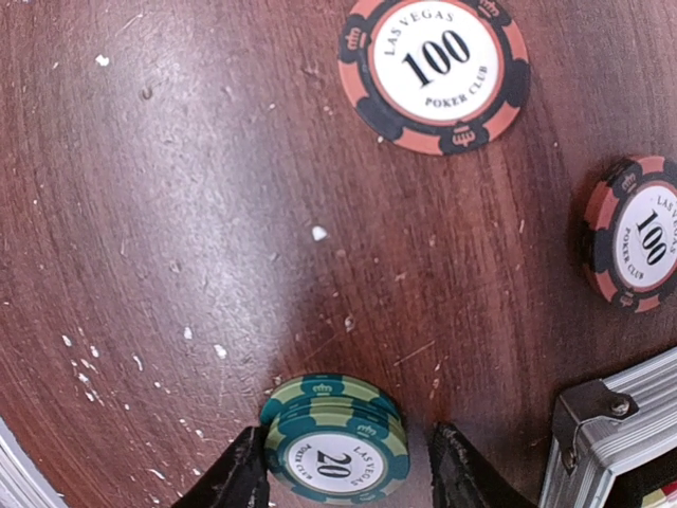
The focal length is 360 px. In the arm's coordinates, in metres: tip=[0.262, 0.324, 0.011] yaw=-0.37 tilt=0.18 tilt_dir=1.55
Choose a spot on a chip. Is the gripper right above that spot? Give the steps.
Chip: pixel (436, 73)
Going straight down, the gripper lands at: (349, 444)
Gap right in the image ≈ 0.019 m
Gap up in the image ≈ 0.094 m
Image right, in the arm's axes = (cos(yaw), sin(yaw)) = (cos(-0.37), sin(-0.37)) = (0.932, -0.362)
Image up, in the arm's axes = (-sin(yaw), cos(yaw)) = (0.362, 0.932)
Move = gap right · image right + gap up · image up = 0.019 · (0.932, -0.362) + 0.094 · (0.362, 0.932) = (0.052, 0.081) m
Goal = tip + move = (0.262, 0.324) + (0.052, 0.081) = (0.314, 0.405) m
Length of the move = √(0.052² + 0.081²) = 0.096 m
Lined up (within 0.02 m)? 0.096 ≥ 0.02, so no
